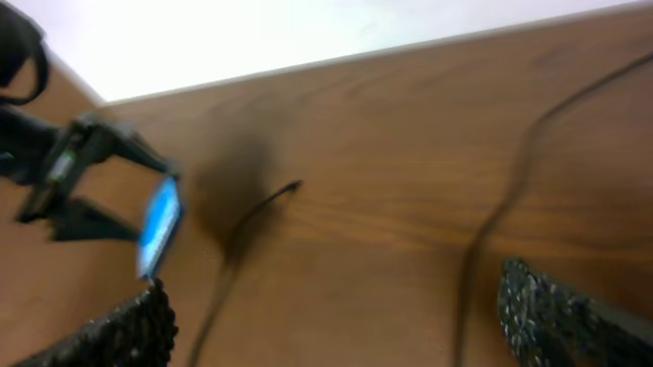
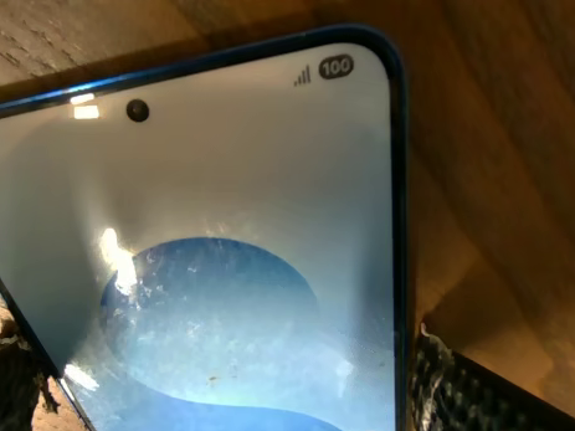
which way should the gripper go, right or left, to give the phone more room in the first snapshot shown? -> right
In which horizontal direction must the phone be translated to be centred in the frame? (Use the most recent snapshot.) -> right
